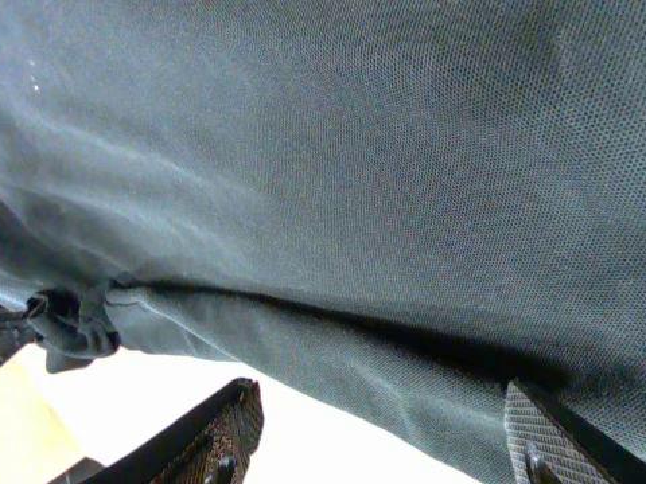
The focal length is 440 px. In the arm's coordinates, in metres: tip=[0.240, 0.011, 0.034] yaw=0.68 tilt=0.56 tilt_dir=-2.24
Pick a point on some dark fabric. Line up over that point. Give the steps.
Dark fabric: at (509, 175)
Where the gripper would land: (467, 288)
Gap right in the image ≈ 0.006 m
Gap up in the image ≈ 0.038 m
Image right, in the arm's axes = (cos(yaw), sin(yaw)) = (cos(0.68), sin(0.68)) = (0.778, 0.629)
Image up, in the arm's axes = (-sin(yaw), cos(yaw)) = (-0.629, 0.778)
Move = gap right × image right + gap up × image up = 0.006 × (0.778, 0.629) + 0.038 × (-0.629, 0.778) = (-0.019, 0.033) m
New position = tip + move = (0.240, 0.011) + (-0.019, 0.033) = (0.221, 0.044) m
Length of the move = √((-0.019)² + 0.033²) = 0.038 m
Lined up to begin with (within 0.02 m)? 0.038 ≥ 0.02, so no
